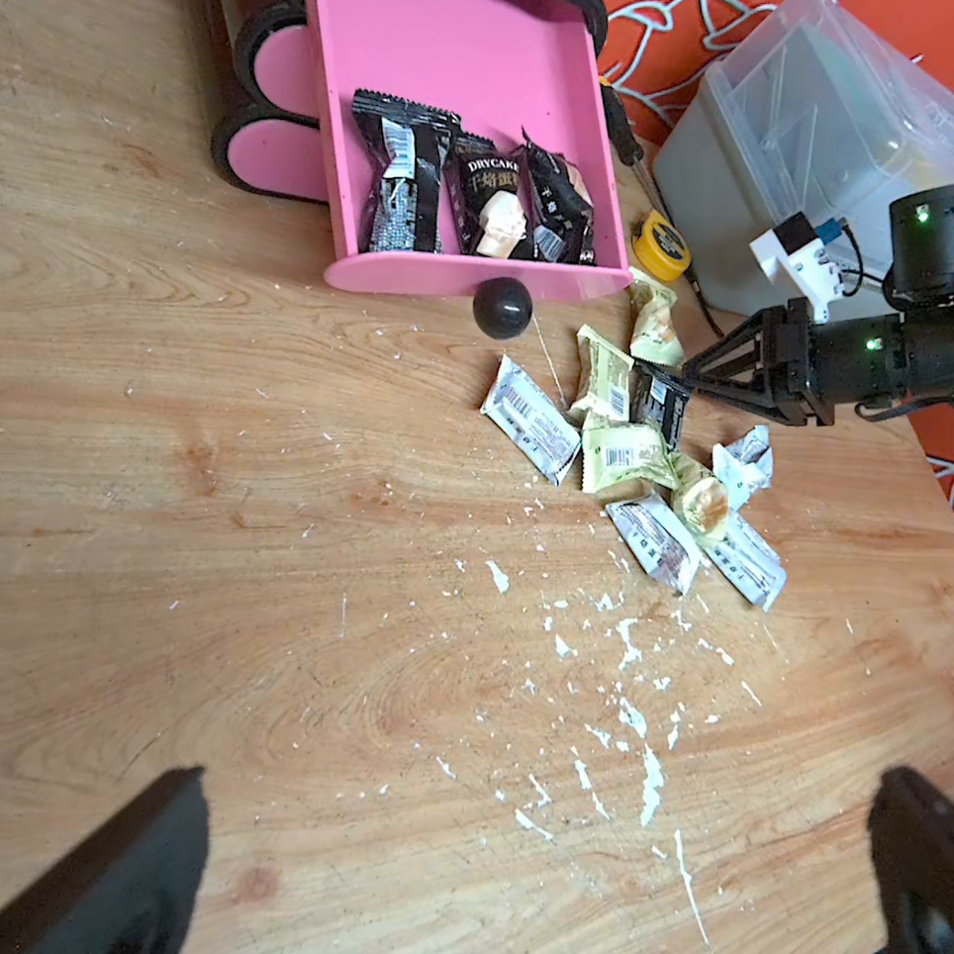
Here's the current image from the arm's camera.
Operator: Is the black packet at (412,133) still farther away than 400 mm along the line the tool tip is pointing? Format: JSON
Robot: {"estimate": false}
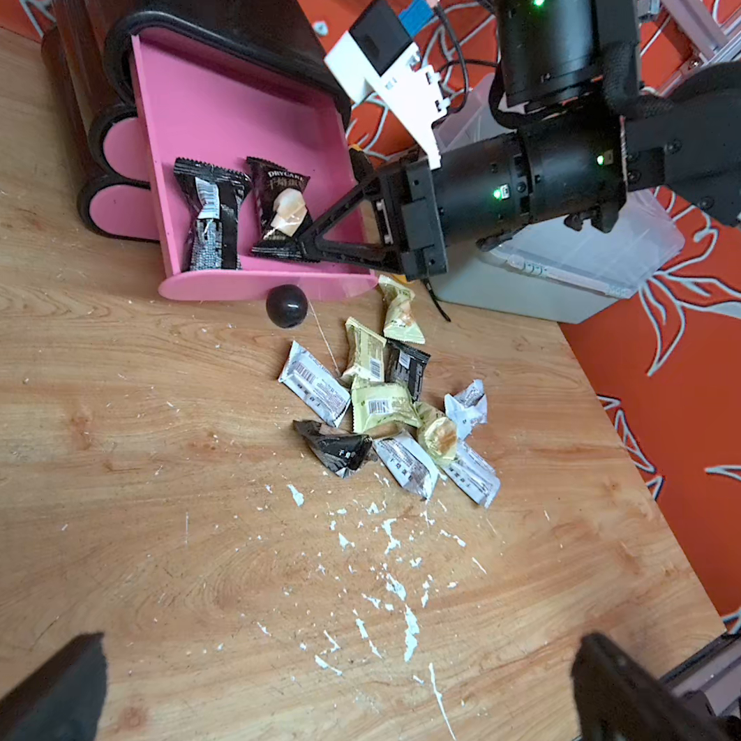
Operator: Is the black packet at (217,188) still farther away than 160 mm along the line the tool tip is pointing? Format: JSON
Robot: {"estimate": true}
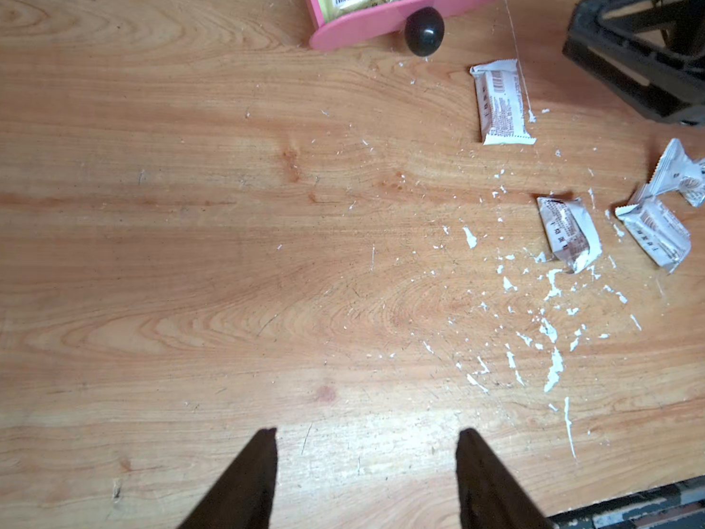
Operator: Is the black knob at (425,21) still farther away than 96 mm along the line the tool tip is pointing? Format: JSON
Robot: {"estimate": true}
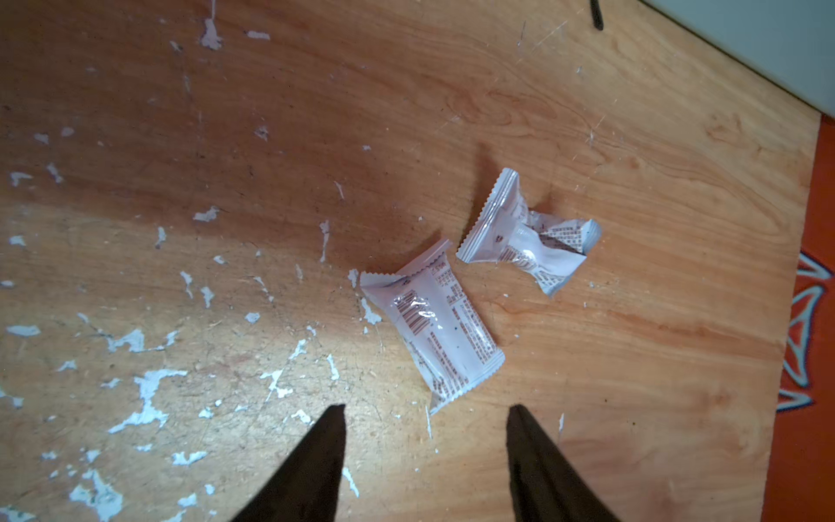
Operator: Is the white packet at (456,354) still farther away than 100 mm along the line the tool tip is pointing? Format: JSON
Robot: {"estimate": false}
